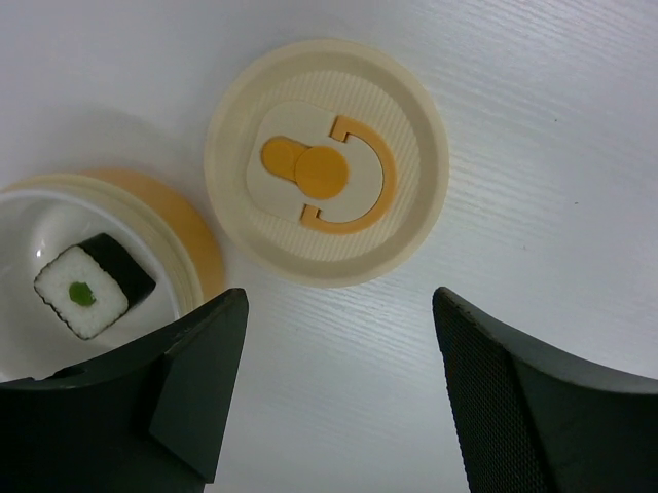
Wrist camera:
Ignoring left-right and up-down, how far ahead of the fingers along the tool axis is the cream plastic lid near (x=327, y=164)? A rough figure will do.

7 centimetres

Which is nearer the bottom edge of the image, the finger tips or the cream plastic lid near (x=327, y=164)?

the finger tips

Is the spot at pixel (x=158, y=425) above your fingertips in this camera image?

no

